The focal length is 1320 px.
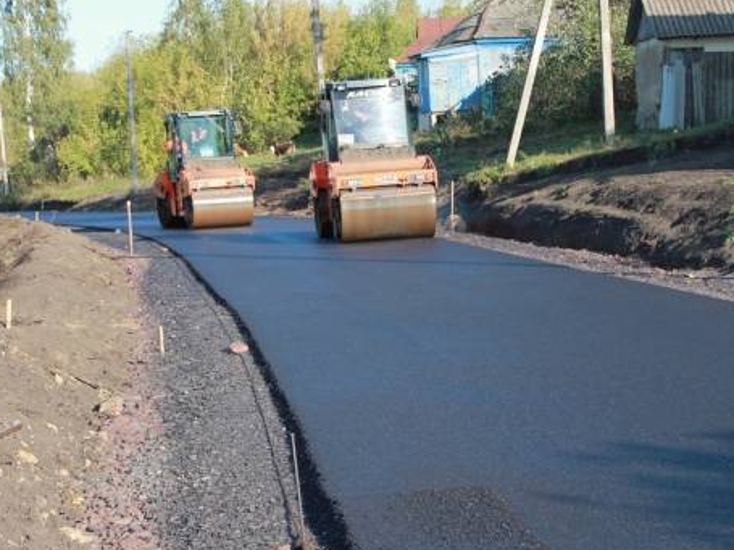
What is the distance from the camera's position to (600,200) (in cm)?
2181

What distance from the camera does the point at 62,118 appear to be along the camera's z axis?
2842 inches

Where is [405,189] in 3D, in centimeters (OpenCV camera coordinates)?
(63, -140, 2164)

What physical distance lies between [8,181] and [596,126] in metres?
43.4

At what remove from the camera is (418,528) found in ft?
21.4

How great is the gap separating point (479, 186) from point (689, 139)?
479cm

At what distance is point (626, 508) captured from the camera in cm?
658

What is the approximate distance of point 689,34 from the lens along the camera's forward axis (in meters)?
37.4

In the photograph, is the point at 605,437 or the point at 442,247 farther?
the point at 442,247

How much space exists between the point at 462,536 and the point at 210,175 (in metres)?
23.7

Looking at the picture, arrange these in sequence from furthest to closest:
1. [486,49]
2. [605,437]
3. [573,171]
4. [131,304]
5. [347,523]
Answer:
[486,49] > [573,171] > [131,304] > [605,437] > [347,523]

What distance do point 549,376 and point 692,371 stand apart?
3.47 feet

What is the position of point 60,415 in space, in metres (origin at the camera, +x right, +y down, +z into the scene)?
(-2.18, 1.00, 9.40)

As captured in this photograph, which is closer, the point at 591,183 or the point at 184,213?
the point at 591,183

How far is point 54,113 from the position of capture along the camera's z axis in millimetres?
72303

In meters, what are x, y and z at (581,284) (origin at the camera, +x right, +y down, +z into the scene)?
(2.46, 0.11, 15.16)

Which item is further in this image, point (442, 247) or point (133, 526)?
point (442, 247)

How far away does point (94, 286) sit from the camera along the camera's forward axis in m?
17.7

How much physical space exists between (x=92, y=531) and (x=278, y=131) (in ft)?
184

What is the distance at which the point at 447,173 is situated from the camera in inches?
1328

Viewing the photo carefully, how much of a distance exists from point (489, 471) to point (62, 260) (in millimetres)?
13732

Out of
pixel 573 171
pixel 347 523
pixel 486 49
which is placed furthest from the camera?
pixel 486 49

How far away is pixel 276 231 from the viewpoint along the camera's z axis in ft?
91.2
